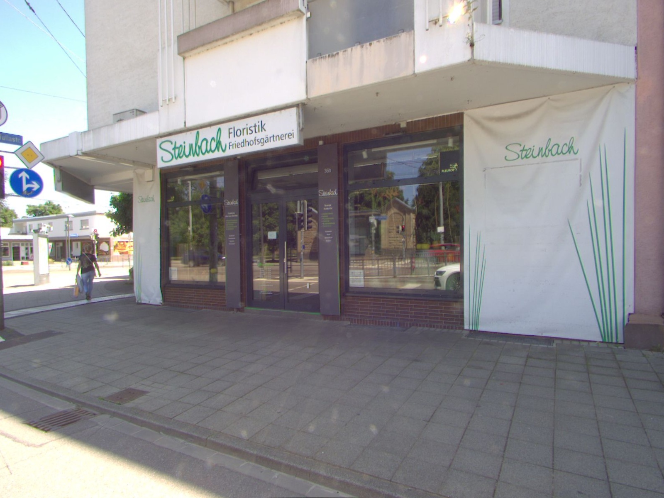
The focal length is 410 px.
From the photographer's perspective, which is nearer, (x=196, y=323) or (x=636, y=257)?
(x=636, y=257)

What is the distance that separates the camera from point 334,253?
7.31 metres

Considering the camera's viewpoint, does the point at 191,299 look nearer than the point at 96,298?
Yes

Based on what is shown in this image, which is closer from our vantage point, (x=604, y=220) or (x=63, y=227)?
(x=604, y=220)

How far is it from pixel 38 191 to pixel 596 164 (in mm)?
9978

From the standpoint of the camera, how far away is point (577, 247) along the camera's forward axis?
5.69m

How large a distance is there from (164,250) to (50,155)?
10.1 ft

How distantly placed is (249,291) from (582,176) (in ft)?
20.0

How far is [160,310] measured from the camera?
353 inches

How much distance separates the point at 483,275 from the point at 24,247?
7485 centimetres

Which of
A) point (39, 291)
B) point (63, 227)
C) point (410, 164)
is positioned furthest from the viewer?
point (63, 227)

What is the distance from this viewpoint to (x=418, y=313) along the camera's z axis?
6.79 meters

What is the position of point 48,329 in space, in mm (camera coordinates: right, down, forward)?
(-5504, 1500, 7638)

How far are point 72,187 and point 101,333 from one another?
5102 mm

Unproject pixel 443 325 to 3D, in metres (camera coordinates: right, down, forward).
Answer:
(1.75, 1.17, 6.54)

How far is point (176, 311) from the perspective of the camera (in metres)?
8.76

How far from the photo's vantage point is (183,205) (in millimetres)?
9444

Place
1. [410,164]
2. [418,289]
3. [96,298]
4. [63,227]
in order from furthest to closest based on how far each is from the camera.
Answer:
1. [63,227]
2. [96,298]
3. [410,164]
4. [418,289]

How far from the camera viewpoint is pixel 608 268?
18.2 feet

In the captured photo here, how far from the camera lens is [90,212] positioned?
5666 centimetres

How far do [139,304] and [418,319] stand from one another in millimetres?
7036

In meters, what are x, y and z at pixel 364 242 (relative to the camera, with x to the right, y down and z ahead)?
(0.64, -0.12, 8.18)

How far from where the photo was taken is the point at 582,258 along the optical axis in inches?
224
